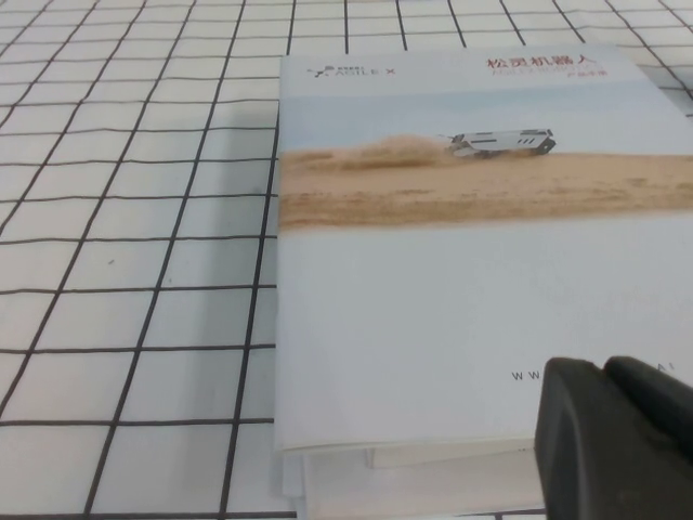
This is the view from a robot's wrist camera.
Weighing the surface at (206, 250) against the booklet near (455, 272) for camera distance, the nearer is the booklet near (455, 272).
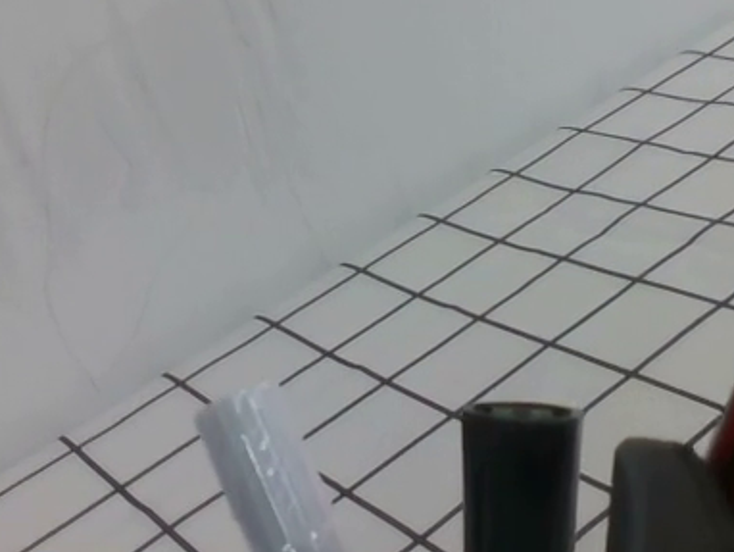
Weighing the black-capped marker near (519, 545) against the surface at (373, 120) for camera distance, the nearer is the black-capped marker near (519, 545).
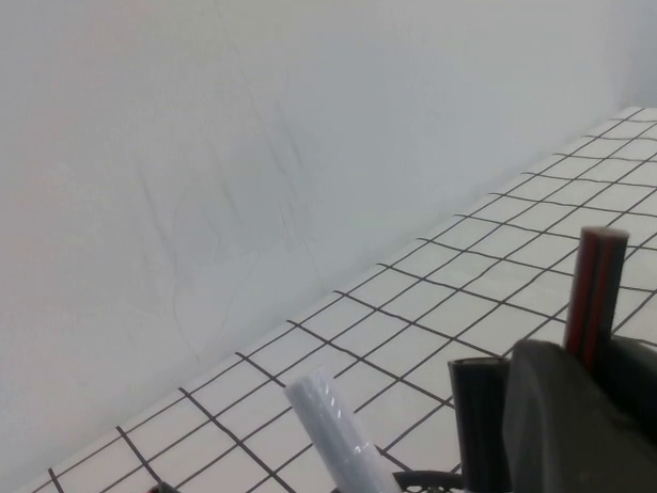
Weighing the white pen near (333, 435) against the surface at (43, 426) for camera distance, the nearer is the white pen near (333, 435).
